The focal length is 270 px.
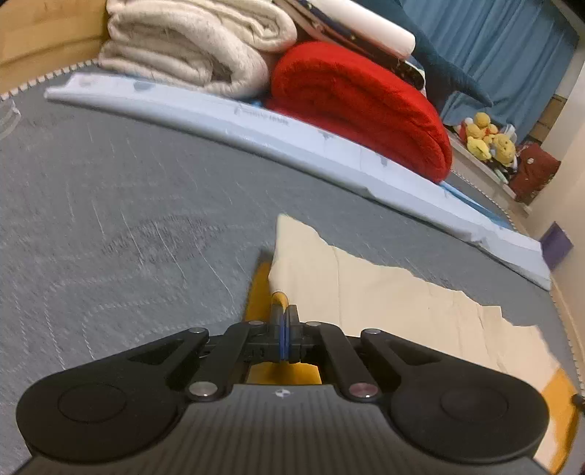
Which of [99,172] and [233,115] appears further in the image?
[233,115]

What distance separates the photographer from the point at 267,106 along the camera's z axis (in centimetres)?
64.6

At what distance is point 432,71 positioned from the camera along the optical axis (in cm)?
65.1

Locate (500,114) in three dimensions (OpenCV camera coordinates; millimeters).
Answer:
(1595, -960, 1362)

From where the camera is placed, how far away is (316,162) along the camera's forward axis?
0.52m

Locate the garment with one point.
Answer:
[384,292]

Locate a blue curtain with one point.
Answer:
(512, 55)

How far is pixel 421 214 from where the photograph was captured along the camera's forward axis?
565 mm

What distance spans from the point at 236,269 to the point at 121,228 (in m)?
0.14

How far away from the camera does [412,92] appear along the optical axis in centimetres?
58.0

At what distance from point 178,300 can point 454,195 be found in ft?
2.71

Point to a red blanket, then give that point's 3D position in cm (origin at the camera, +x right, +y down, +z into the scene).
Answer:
[365,106], at (19.5, -33.5, 58.0)

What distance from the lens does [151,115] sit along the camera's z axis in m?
0.44

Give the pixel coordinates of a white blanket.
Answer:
(189, 48)

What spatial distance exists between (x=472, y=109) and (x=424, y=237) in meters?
1.60

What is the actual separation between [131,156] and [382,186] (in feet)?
1.63

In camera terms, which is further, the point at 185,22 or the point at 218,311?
the point at 185,22

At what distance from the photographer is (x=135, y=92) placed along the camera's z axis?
457mm

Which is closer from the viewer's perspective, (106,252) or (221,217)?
(106,252)

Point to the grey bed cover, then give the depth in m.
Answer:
(127,205), 0.297 m

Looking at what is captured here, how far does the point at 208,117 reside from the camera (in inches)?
18.85

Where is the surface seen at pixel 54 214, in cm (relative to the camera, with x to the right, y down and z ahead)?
(-28.3, -3.6, 23.9)
